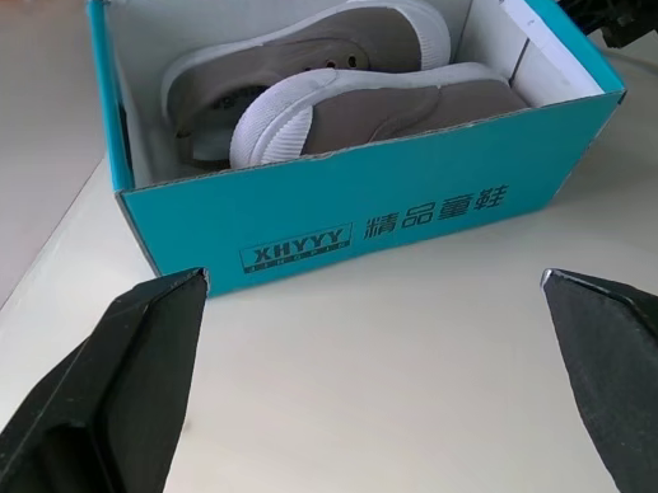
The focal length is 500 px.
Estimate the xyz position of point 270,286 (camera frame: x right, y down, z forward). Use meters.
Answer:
(-0.029, 0.020, 0.250)

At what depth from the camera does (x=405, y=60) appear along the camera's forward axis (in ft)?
0.841

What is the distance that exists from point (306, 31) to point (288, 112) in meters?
0.060

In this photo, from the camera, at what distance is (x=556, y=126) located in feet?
0.713

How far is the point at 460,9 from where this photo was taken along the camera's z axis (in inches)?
11.48

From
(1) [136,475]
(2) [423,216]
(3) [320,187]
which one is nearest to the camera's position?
(1) [136,475]

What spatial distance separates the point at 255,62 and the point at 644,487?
233 mm

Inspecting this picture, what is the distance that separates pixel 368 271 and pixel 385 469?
95 millimetres

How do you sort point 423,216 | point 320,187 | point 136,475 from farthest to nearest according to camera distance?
point 423,216
point 320,187
point 136,475

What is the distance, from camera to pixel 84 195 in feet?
0.936

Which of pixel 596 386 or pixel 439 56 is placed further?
pixel 439 56

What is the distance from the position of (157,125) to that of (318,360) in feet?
0.511

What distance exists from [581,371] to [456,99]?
18.9 centimetres

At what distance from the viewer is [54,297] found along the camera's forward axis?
0.831 ft

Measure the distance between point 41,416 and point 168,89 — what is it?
0.229 meters

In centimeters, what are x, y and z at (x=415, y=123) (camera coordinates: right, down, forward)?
(4.1, -5.9, 24.2)

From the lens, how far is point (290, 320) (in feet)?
0.789

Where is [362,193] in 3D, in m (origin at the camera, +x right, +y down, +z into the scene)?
(0.014, -0.022, 0.215)

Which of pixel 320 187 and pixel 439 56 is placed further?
pixel 439 56

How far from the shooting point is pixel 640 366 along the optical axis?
0.232 ft

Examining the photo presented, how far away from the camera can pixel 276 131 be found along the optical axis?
217 mm

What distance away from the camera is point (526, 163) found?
0.767 ft

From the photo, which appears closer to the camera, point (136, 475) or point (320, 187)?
point (136, 475)
